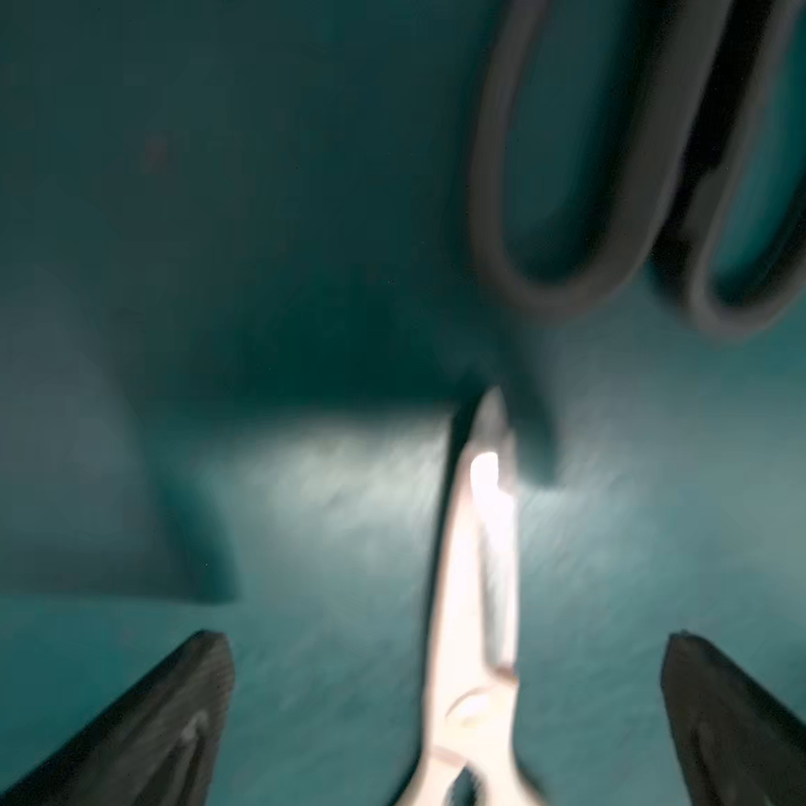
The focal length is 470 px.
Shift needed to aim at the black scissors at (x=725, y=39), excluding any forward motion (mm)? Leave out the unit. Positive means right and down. (44, -102)
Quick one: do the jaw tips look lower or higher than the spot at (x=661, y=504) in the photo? lower
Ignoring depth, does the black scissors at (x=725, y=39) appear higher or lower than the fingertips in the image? higher
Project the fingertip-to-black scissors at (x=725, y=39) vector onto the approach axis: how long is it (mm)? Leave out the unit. 27
